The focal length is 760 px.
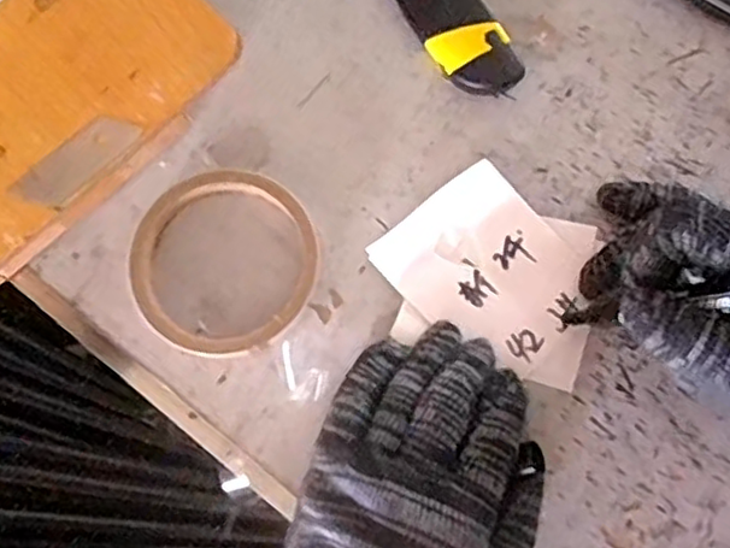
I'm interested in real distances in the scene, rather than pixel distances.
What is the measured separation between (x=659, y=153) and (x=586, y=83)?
0.054m

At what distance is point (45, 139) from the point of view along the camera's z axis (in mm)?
286

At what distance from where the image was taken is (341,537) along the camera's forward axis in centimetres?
32.8

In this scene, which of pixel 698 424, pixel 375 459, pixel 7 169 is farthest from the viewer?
pixel 698 424

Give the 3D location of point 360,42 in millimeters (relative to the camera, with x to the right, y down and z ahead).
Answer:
(-2, -128, 412)

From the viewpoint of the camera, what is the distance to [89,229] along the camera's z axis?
39.7 cm

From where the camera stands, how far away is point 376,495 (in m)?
0.326

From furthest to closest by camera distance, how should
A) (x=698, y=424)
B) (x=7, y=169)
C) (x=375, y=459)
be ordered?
1. (x=698, y=424)
2. (x=375, y=459)
3. (x=7, y=169)

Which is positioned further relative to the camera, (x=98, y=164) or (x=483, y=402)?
(x=483, y=402)

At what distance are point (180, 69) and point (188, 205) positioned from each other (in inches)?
4.29

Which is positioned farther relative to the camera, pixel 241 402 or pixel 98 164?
pixel 241 402

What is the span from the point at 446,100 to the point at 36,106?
8.13 inches

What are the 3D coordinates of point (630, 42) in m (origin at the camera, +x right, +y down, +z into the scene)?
(0.148, -0.128, 0.410)

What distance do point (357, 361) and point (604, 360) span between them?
4.79 inches

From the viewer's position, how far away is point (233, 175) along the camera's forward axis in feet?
1.255

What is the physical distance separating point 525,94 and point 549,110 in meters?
0.016

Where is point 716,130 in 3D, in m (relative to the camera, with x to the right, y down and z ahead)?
(0.189, -0.077, 0.400)

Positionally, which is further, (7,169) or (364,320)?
(364,320)

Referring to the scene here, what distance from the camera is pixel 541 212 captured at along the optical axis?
392 mm

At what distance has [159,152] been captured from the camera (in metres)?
0.400

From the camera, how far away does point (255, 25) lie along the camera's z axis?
411 mm

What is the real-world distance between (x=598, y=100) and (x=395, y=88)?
110 mm

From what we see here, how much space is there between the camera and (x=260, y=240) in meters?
0.393
